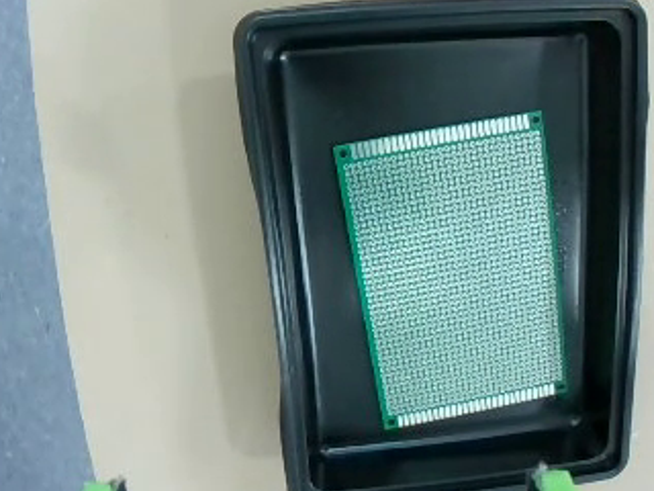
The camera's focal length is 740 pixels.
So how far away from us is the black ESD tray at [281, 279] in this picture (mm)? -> Maybe 250 mm.
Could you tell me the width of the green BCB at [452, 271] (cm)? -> It's about 8.0 cm across.
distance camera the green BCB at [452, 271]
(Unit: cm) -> Roughly 28.3 cm from the viewpoint.
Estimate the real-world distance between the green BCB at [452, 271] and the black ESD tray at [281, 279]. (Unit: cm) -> Roughly 7.2 cm.
